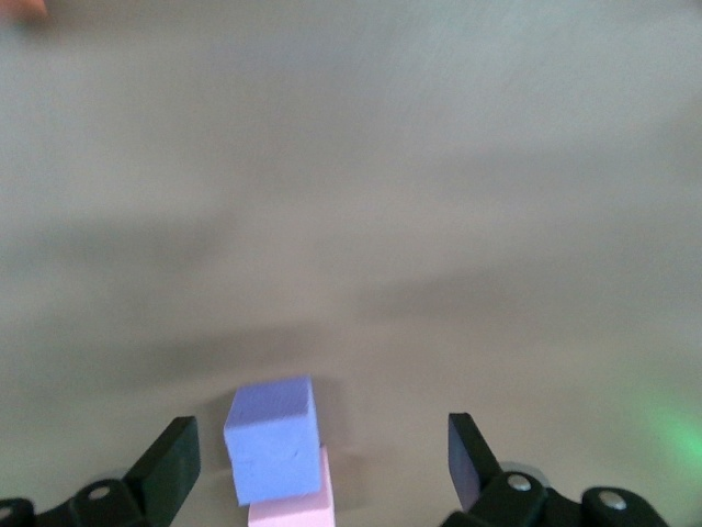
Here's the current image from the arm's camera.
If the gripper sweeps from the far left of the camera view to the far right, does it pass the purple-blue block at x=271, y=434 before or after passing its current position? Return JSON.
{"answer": "before"}

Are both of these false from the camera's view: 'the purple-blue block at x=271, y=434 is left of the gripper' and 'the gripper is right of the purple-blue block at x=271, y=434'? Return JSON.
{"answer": "no"}

